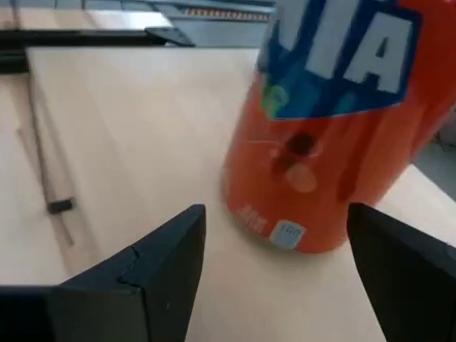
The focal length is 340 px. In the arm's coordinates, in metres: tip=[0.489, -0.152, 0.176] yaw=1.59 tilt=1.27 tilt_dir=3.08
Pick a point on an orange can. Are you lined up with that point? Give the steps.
Orange can: at (355, 104)
Going straight down, the gripper lands at: (252, 275)
Gap right in the image ≈ 0.009 m
Gap up in the image ≈ 0.009 m
Image right, in the arm's axes = (cos(yaw), sin(yaw)) = (cos(1.59), sin(1.59)) = (-0.019, 1.000)
Image up, in the arm's axes = (-sin(yaw), cos(yaw)) = (-1.000, -0.019)
Move = gap right × image right + gap up × image up = 0.009 × (-0.019, 1.000) + 0.009 × (-1.000, -0.019) = (-0.009, 0.009) m
Goal = tip + move = (0.489, -0.152) + (-0.009, 0.009) = (0.480, -0.143) m
Distance to move = √((-0.009)² + 0.009²) = 0.013 m
Lined up (within 0.02 m)? 0.013 < 0.02, so yes
